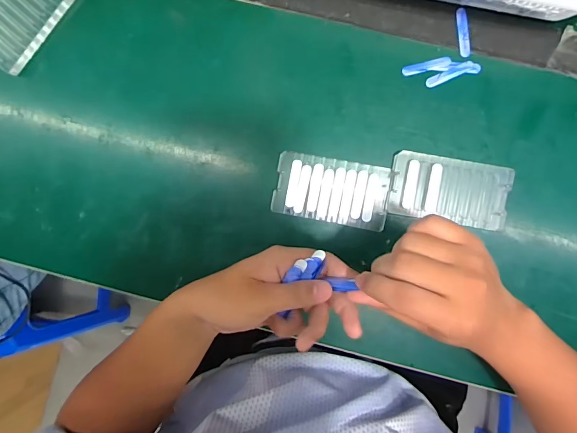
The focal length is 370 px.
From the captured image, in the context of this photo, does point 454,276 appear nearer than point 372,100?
Yes

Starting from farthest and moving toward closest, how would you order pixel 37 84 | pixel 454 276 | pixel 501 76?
pixel 37 84, pixel 501 76, pixel 454 276

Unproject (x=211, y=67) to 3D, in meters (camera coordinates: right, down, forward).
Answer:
(-0.086, -0.165, 0.415)

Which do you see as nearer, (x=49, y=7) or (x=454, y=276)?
(x=454, y=276)

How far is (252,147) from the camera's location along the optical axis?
0.420 meters

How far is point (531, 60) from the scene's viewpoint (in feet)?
1.274

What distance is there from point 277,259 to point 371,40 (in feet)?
0.848

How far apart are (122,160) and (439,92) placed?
0.359m

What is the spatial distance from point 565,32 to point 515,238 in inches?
8.70

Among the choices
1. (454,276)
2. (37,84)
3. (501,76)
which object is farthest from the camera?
(37,84)

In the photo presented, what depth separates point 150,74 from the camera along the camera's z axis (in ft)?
1.393

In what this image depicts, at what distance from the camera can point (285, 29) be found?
1.328ft

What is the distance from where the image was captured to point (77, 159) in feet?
1.424

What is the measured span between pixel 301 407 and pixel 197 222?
0.224 m

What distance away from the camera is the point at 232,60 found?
413 millimetres

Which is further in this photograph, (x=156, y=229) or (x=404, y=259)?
(x=156, y=229)

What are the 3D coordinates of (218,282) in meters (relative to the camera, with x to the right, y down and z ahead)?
(-0.057, 0.054, 0.303)

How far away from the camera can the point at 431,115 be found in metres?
0.399

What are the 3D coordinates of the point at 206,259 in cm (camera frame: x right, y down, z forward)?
(-9.3, 5.0, 42.4)

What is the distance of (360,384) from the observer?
41.7cm

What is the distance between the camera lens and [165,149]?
0.422m

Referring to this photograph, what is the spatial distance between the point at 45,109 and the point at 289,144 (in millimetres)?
289

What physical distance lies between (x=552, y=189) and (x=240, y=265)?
342 millimetres
